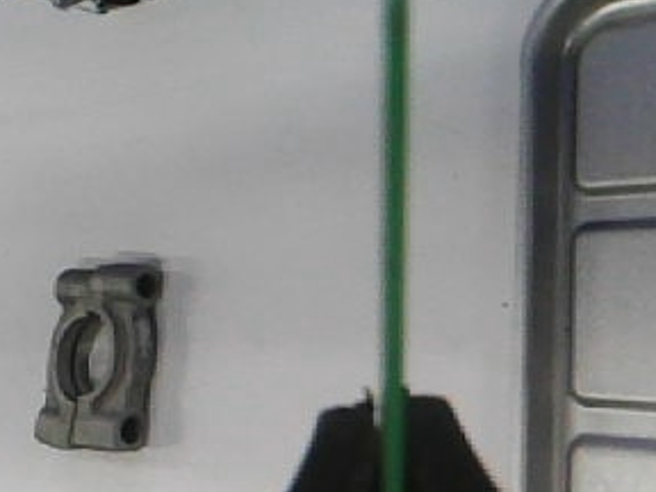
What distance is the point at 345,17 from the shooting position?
0.956 feet

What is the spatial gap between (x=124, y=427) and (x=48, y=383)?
0.119 ft

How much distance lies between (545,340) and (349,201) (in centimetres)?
7.0

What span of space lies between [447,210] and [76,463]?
0.152 meters

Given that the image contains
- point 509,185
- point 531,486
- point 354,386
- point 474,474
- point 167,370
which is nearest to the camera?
point 474,474

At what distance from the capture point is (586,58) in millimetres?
238

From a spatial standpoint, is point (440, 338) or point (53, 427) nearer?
point (440, 338)

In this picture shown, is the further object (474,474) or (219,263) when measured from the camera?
(219,263)

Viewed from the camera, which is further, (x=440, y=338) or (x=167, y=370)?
(x=167, y=370)

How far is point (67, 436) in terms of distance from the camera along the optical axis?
330 millimetres

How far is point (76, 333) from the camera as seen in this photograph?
0.341 metres

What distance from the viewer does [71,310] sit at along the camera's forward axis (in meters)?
0.338

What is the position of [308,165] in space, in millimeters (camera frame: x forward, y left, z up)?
(294, 5, 21)

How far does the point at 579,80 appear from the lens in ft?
0.783

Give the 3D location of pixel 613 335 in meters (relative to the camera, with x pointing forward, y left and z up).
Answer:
(0.227, -0.058, -0.018)

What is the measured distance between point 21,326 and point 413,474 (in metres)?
0.297

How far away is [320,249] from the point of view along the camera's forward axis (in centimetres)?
28.8

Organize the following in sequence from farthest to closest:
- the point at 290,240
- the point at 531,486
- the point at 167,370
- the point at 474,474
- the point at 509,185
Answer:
the point at 167,370
the point at 290,240
the point at 509,185
the point at 531,486
the point at 474,474

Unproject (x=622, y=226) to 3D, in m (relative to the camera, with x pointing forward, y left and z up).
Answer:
(0.228, -0.060, 0.004)

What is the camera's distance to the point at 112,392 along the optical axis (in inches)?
12.63

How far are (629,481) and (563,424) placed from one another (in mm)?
18

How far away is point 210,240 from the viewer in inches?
12.47

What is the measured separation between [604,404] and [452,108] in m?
0.079
